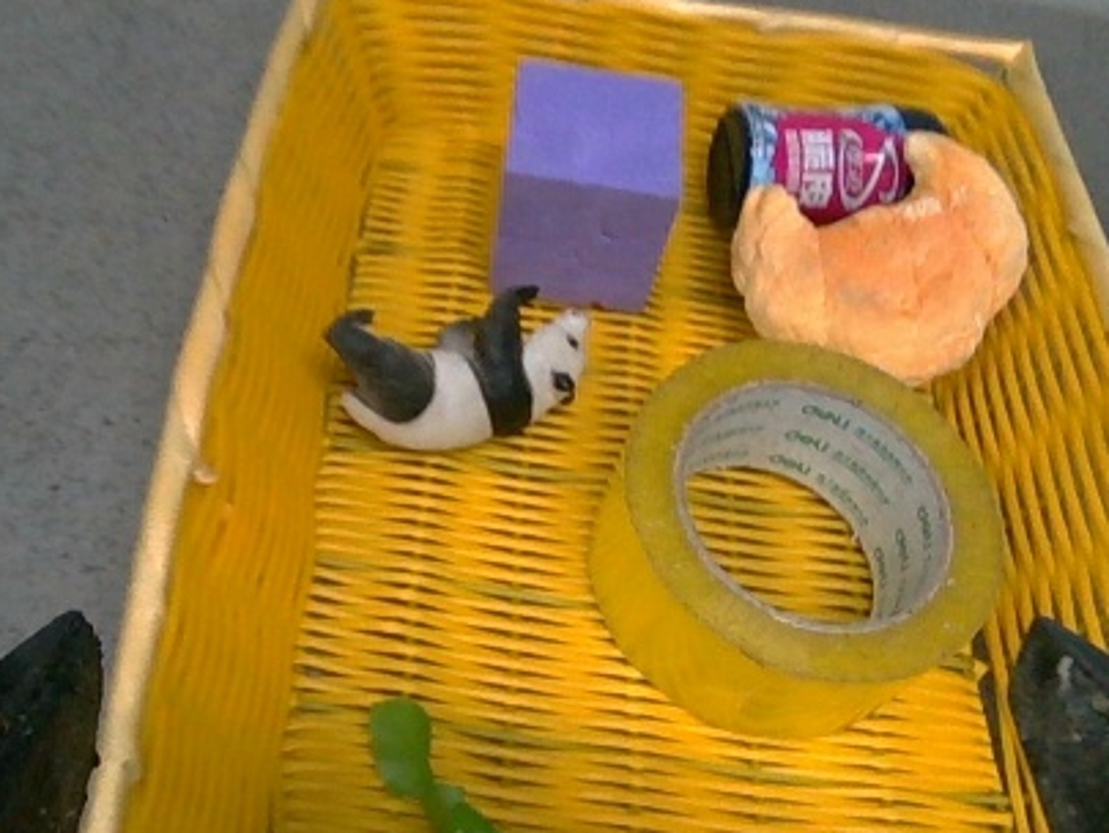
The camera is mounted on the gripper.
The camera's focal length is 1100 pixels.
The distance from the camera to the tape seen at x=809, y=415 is 34cm.
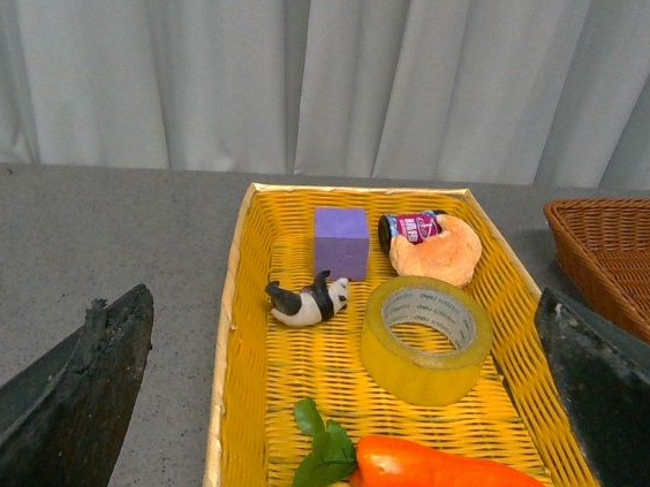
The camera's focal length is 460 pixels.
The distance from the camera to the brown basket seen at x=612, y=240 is 57cm.
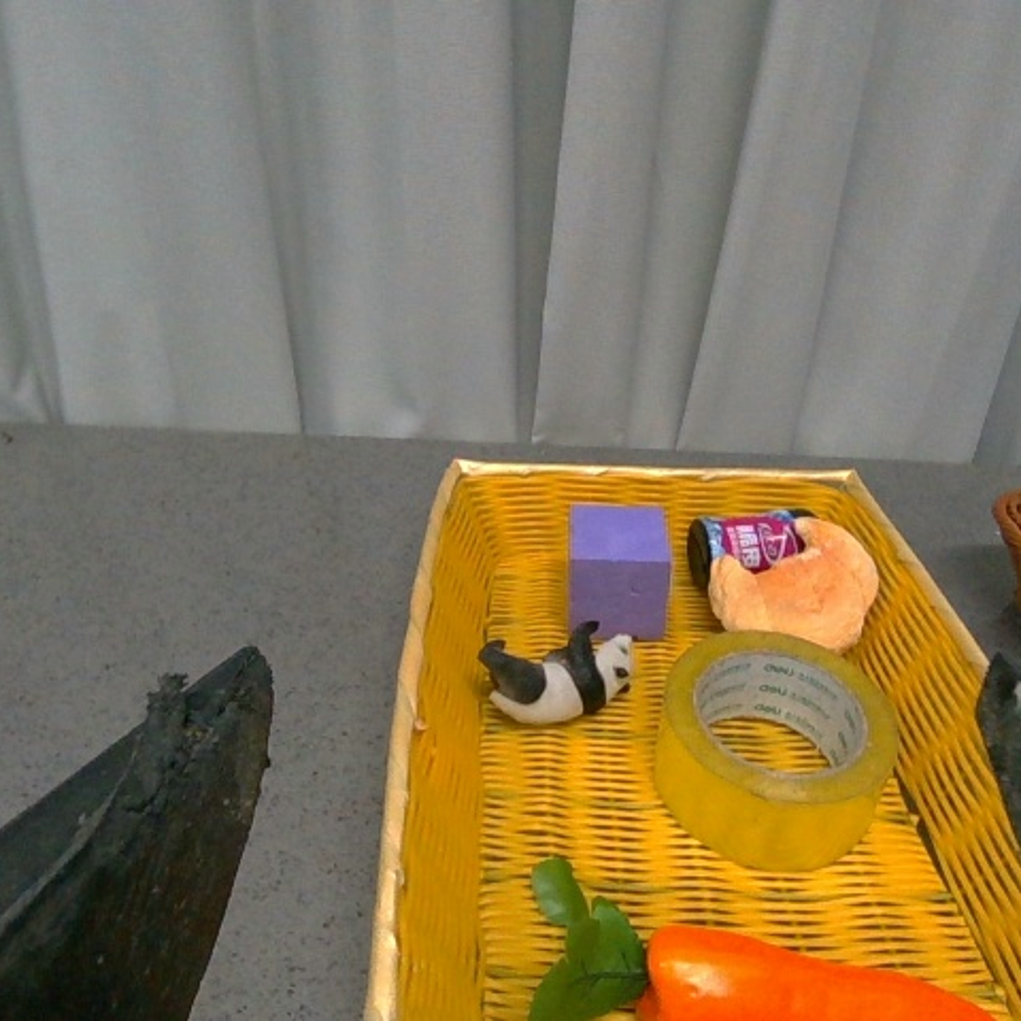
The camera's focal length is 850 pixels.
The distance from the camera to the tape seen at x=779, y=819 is 36cm.
